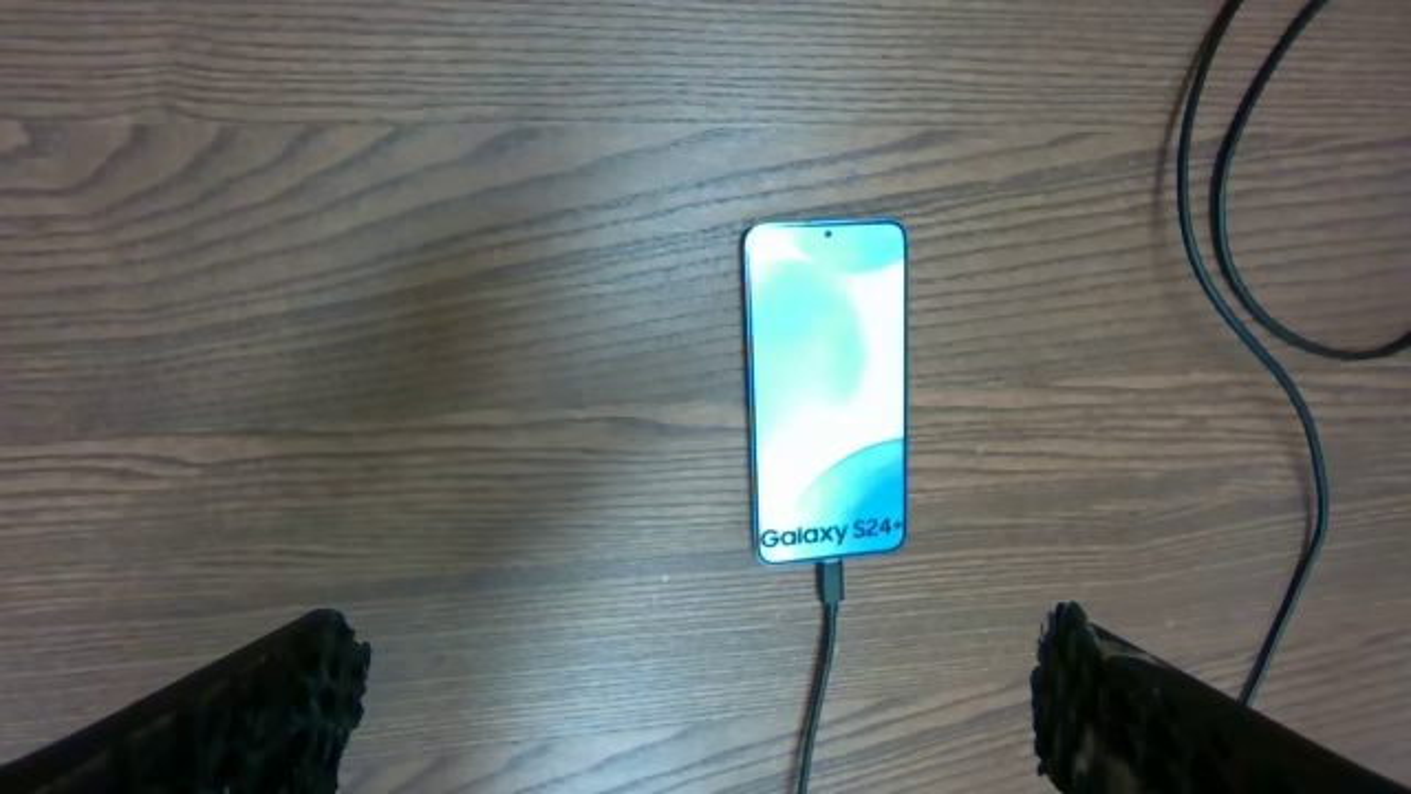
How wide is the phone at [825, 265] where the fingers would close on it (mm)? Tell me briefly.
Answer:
For the phone at [825, 265], the width is 75 mm.
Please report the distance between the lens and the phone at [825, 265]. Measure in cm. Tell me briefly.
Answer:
The phone at [825, 265] is at a depth of 31.9 cm.
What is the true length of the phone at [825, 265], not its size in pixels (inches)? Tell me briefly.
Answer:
The physical length of the phone at [825, 265] comes to roughly 6.2 in.
